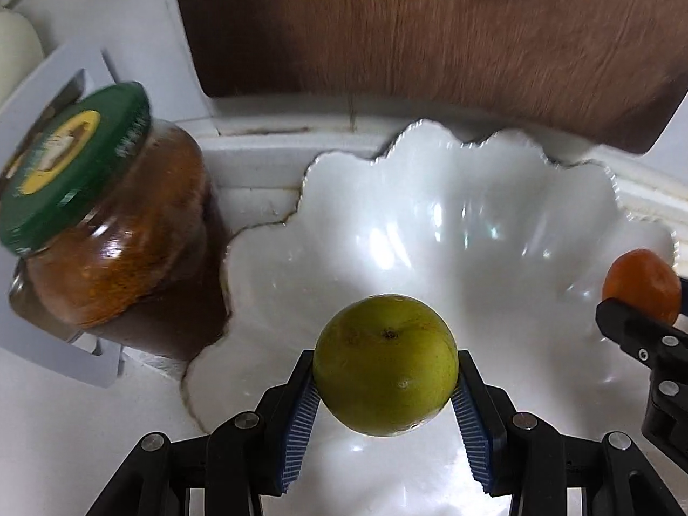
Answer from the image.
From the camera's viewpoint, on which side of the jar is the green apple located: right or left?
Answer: right
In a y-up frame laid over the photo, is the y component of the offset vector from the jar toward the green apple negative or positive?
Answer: negative
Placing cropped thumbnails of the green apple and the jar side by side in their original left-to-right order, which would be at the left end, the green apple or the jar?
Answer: the jar
